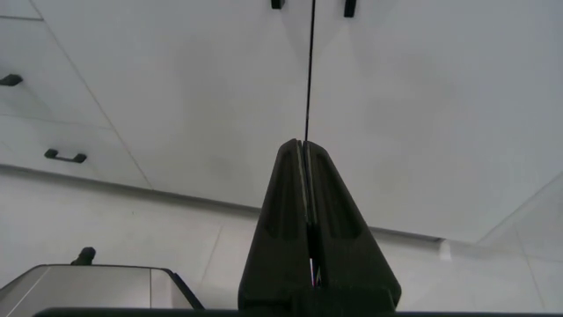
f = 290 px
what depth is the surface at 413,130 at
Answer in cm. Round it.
Around 41cm

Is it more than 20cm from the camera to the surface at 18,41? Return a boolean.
True

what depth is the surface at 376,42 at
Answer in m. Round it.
Around 0.32m

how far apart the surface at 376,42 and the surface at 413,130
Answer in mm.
Around 149mm

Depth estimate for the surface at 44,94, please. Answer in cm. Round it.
Around 51cm

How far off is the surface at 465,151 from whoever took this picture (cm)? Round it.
Around 42cm

